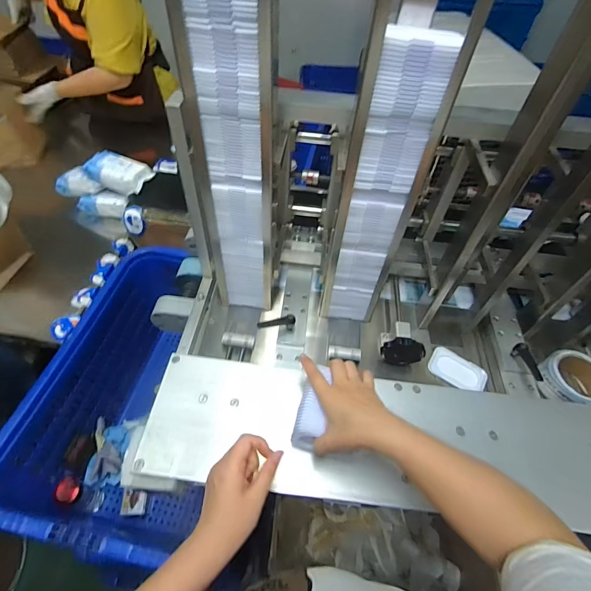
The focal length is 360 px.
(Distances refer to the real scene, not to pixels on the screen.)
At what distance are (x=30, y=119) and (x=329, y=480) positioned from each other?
146.3 cm

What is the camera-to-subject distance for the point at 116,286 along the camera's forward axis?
1.009m

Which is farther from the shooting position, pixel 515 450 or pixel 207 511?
pixel 515 450

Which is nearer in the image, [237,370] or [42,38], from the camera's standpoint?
[237,370]

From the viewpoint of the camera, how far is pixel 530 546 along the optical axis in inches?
13.66

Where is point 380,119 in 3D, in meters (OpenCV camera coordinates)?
(0.099, -0.204, 0.404)

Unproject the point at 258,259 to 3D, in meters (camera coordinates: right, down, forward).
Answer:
(-0.064, -0.064, 0.618)

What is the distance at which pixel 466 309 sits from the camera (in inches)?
29.53

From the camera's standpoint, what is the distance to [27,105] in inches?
45.58

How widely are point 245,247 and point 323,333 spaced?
0.235 m

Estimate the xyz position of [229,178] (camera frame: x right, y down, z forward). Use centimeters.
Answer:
(-9.3, -16.5, 49.1)

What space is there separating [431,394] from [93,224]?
111.0 cm

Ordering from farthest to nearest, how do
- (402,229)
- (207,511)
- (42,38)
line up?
(42,38) > (402,229) > (207,511)

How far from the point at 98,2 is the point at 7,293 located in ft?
3.054

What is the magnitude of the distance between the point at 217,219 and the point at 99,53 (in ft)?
3.527

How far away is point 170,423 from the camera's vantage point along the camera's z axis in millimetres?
548

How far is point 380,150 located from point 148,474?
526 mm

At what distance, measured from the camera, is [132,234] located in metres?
1.043

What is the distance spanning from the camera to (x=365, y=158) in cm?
44.6

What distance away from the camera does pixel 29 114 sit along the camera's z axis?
3.864ft

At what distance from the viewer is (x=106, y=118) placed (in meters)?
1.605

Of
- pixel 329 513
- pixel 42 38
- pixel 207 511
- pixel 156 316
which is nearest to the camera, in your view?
pixel 207 511

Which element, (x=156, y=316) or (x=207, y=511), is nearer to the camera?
(x=207, y=511)
